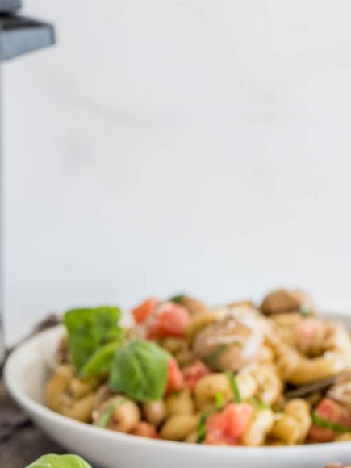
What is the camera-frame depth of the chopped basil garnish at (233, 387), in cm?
100.5
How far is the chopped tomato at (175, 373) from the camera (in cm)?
103.8
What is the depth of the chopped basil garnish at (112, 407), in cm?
101.2
